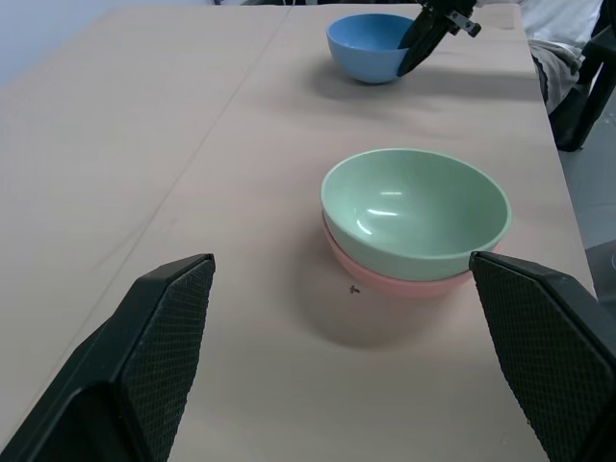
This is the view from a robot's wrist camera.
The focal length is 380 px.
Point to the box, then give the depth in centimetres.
not in this picture

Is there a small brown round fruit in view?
no

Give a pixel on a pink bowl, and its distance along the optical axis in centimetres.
(385, 279), 23.5 cm

